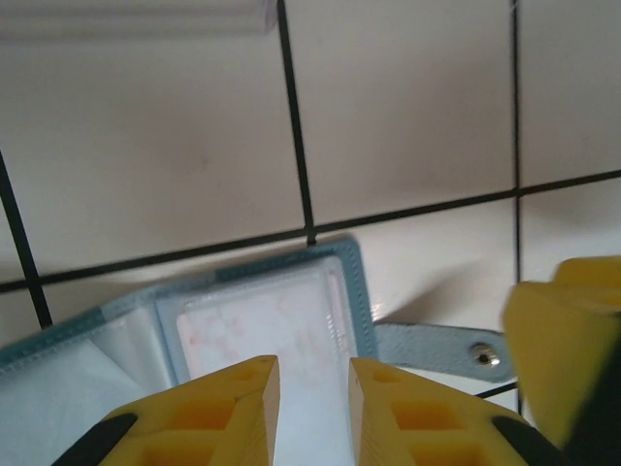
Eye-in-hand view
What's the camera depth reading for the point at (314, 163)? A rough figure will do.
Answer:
approx. 149 millimeters
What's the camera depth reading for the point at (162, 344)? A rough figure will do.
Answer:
approx. 142 millimeters
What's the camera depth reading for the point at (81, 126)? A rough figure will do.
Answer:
approx. 126 millimeters
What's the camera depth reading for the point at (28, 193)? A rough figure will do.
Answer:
approx. 126 millimeters
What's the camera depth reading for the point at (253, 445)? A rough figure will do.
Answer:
approx. 61 millimeters
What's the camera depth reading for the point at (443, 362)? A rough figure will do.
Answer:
approx. 166 millimeters
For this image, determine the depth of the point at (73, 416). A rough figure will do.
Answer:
approx. 142 millimeters
